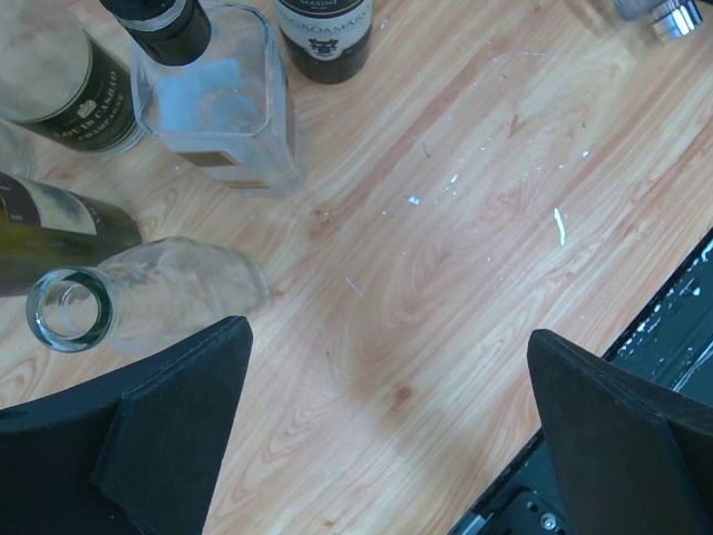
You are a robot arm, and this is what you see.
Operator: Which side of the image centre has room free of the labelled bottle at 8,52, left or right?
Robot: Right.
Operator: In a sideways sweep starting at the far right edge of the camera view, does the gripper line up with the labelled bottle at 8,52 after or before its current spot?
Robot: After.
